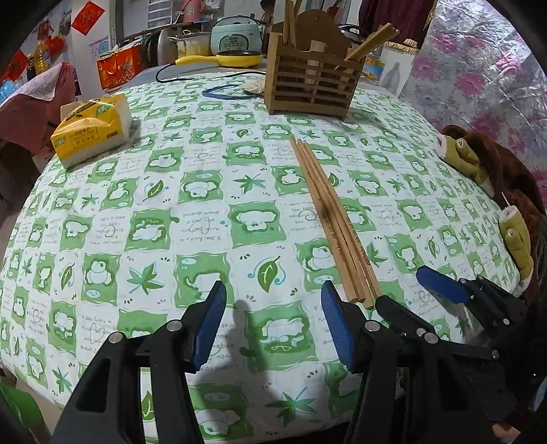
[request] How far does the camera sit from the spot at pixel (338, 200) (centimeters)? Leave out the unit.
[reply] 19.9
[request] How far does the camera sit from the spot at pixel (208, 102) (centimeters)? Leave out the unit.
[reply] 30.0
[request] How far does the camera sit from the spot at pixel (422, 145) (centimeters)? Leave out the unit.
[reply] 33.8
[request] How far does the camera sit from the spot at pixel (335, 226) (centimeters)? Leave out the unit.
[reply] 18.0
